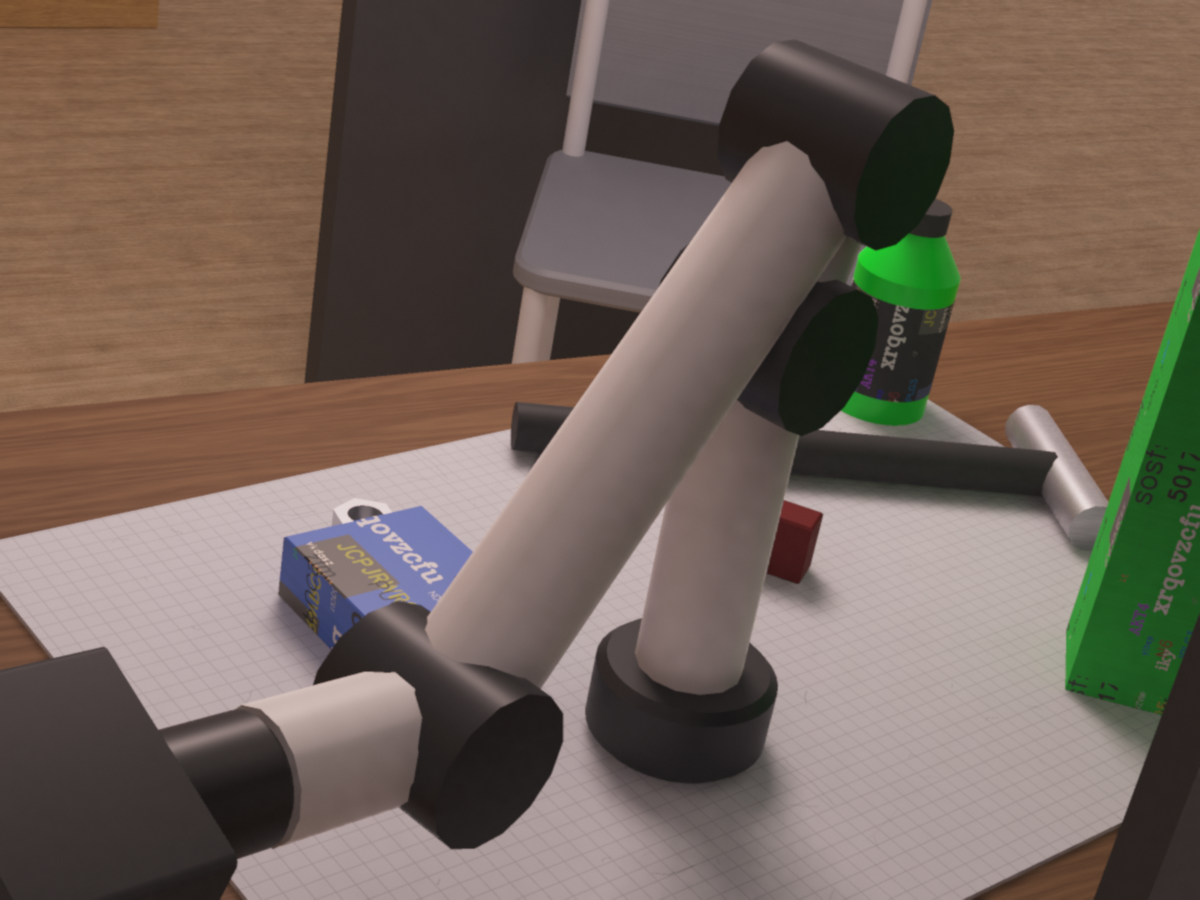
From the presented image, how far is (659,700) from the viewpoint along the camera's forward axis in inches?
29.37

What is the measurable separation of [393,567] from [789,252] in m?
0.246

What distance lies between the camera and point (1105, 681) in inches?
33.75

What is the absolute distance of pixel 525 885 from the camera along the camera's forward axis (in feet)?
2.271

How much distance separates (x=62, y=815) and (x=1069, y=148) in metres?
4.155

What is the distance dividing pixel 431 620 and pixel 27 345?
88.82 inches

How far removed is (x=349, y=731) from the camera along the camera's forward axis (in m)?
0.576

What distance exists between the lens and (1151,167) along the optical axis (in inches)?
171.94

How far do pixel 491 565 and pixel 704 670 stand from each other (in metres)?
0.157

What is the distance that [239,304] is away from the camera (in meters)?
2.965

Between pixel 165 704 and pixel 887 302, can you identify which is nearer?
pixel 165 704

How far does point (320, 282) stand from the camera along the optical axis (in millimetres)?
2513

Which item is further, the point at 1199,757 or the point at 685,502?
the point at 685,502

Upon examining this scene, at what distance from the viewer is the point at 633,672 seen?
76.0 cm

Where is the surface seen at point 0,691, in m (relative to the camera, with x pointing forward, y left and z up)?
(0.519, 0.162, -0.065)

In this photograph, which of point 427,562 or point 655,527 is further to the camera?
point 655,527

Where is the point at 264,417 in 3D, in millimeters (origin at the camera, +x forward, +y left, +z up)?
(971, 170, 16)
